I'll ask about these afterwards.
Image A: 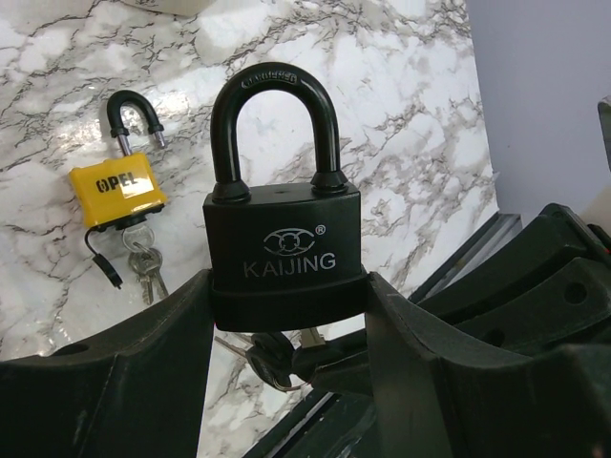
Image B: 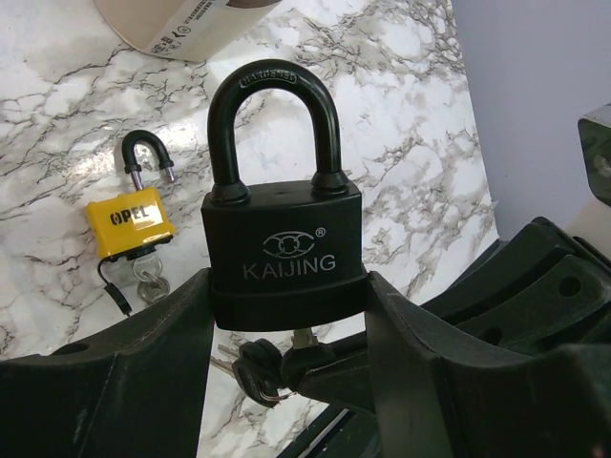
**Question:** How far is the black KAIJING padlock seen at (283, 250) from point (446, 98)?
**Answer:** 487 mm

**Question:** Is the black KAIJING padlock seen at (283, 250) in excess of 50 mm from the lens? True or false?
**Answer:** true

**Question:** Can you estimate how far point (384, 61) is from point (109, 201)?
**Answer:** 344 mm

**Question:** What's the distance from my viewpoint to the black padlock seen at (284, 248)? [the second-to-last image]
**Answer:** 122 mm

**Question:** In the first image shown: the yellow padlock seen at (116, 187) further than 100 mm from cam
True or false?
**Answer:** true

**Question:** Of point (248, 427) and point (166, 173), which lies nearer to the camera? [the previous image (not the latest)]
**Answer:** point (166, 173)

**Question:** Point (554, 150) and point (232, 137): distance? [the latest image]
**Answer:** 586 mm

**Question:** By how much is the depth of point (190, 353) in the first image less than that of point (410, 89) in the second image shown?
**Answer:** 359 mm

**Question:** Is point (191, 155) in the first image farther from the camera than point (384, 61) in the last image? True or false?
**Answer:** false

